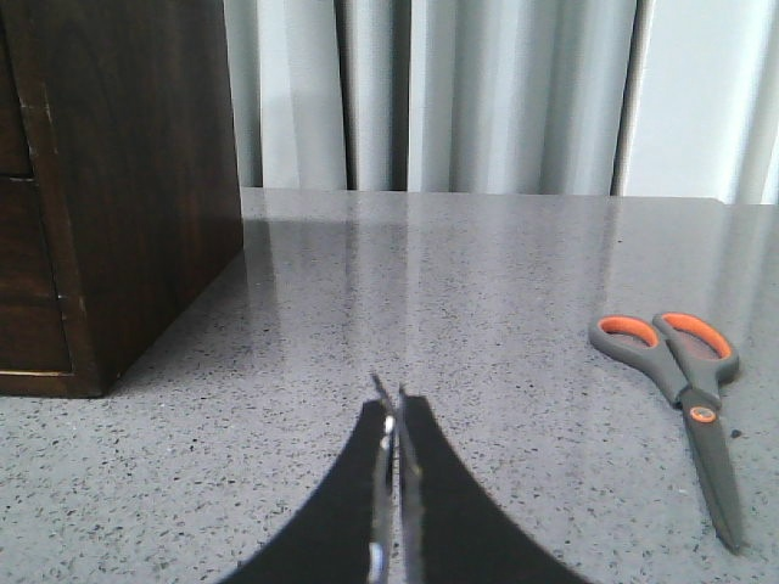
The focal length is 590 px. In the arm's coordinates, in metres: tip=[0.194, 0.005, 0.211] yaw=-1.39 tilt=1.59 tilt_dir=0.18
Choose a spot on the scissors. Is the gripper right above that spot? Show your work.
Scissors: pixel (696, 397)
Spot straight below the gripper: below the image
Offset right in the image: about 0.151 m
Offset up in the image: about 0.162 m
Image right, in the arm's axes = (cos(yaw), sin(yaw)) = (cos(-1.39), sin(-1.39)) = (0.180, -0.984)
Image up, in the arm's axes = (-sin(yaw), cos(yaw)) = (0.984, 0.180)
Move = offset right * image right + offset up * image up = 0.151 * (0.180, -0.984) + 0.162 * (0.984, 0.180) = (0.187, -0.119) m
Goal = tip + move = (0.194, 0.005) + (0.187, -0.119) = (0.381, -0.114) m
Length of the move = sqrt(0.187^2 + (-0.119)^2) = 0.222 m
Lined up (within 0.02 m)? 0.222 >= 0.02, so no
